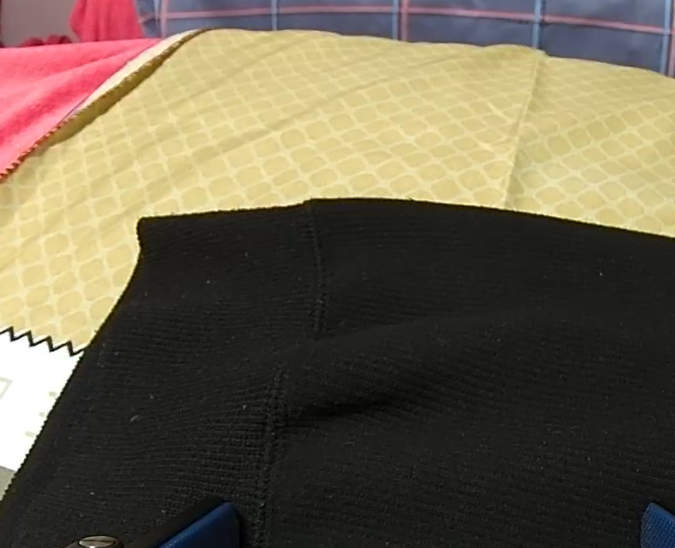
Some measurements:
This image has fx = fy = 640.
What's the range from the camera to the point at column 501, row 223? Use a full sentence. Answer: The z-distance from the camera to the point at column 501, row 223 is 21.4 cm.
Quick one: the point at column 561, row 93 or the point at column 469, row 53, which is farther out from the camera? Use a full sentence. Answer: Seen from the camera, of the point at column 469, row 53 and the point at column 561, row 93 the further one is the point at column 469, row 53.
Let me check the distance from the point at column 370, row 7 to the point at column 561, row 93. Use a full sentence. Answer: Between the point at column 370, row 7 and the point at column 561, row 93, the distance is 52.3 cm.
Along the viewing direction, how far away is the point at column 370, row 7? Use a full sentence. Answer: Judging by eye, the point at column 370, row 7 is 75.8 cm from the camera.
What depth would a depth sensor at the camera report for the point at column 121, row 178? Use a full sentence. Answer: The distance between the lens and the point at column 121, row 178 is 27.6 cm.
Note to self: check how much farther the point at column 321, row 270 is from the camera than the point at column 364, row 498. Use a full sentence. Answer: The depth gap between the point at column 364, row 498 and the farther point at column 321, row 270 is 6.3 cm.
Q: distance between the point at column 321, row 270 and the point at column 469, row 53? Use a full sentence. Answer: The distance separating the point at column 321, row 270 and the point at column 469, row 53 is roughly 20.7 cm.
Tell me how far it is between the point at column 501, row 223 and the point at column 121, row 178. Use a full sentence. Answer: A string stretched from the point at column 501, row 223 to the point at column 121, row 178 would measure 16.7 cm.
